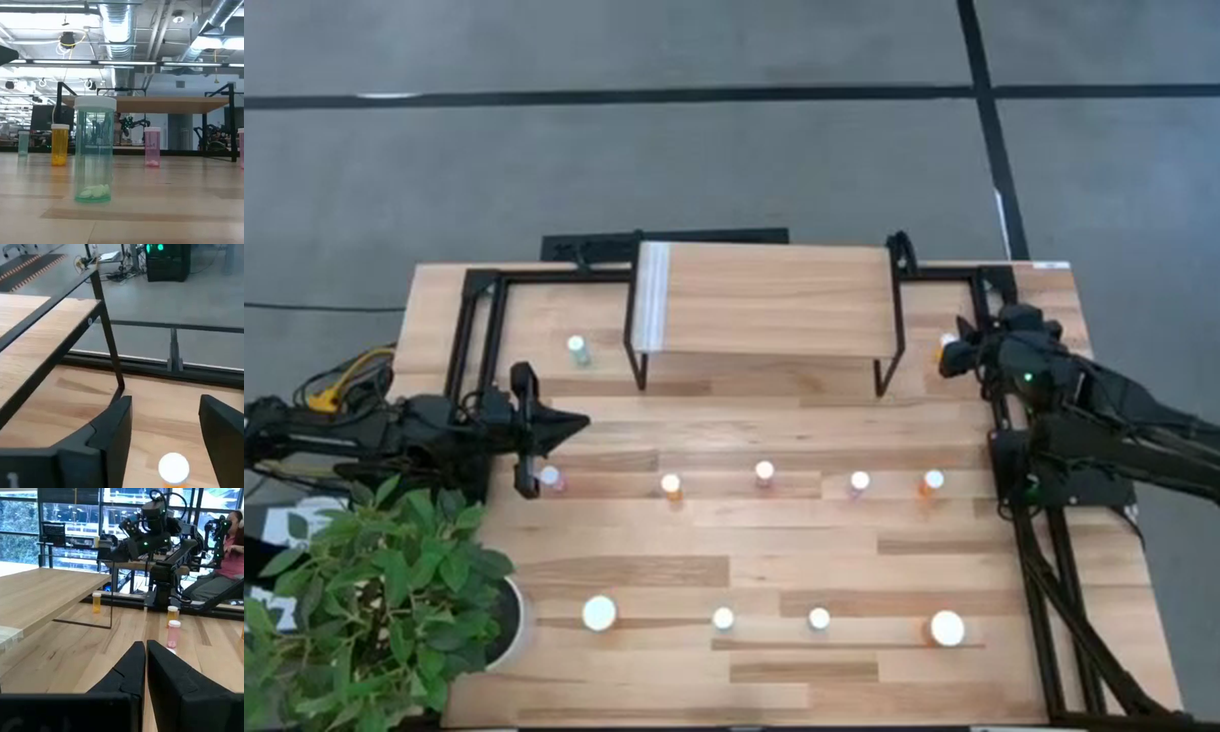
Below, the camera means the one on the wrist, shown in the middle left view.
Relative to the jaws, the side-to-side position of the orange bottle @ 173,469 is 0.5 inches to the right.
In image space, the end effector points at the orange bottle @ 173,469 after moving down.
